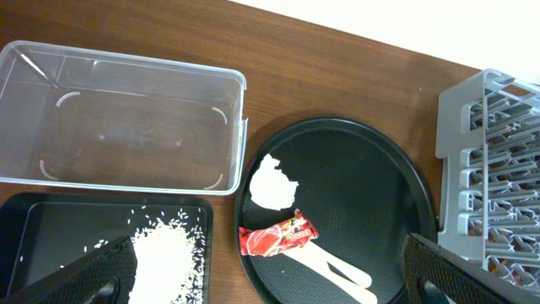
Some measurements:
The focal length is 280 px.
Tell me how to nudge the arm so it's aiming right at the rice. Give it in centimeters. Round it. Answer in JSON. Positive means left and down. -> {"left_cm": 16, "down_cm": 25}
How far do the fingertips need to slide left or right to match up with the shallow black tray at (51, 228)? Give it in centimeters. Round it. Answer in JSON. Count left as positive. -> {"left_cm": 32}
Say how far the tool tip is from the tissue. Give it in centimeters. Round it. Answer in JSON. -> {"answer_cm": 38}
